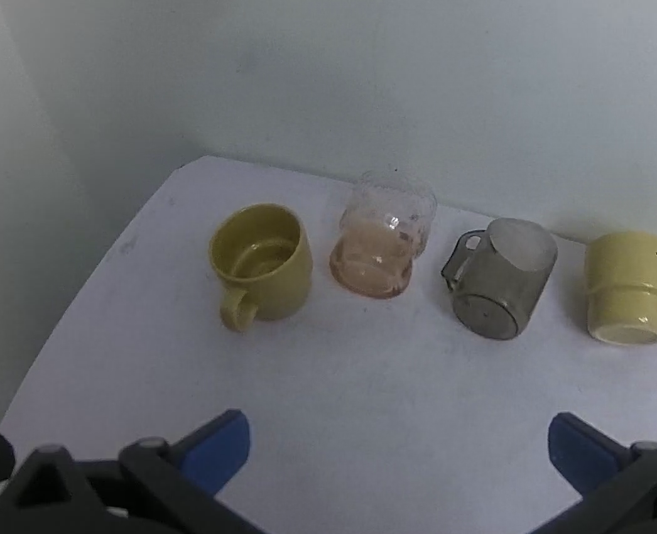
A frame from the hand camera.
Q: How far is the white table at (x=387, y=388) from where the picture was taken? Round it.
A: The distance between the lens and the white table at (x=387, y=388) is 36 centimetres.
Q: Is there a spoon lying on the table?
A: No, there isn't.
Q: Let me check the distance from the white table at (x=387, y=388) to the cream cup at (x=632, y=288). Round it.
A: The Euclidean distance from the white table at (x=387, y=388) to the cream cup at (x=632, y=288) measures 21 centimetres.
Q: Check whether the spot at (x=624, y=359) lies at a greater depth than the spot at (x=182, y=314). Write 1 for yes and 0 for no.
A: 0
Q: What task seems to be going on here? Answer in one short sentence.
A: A gripper seems to be getting ready to pick up or move one of the cups on the table.
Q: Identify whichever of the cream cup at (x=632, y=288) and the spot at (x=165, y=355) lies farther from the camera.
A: Given the cream cup at (x=632, y=288) and the spot at (x=165, y=355), the farther one from the lens is the spot at (x=165, y=355).
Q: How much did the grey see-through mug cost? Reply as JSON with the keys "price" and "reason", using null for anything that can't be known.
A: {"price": null, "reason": "The photo doesn't show what the mug cost."}
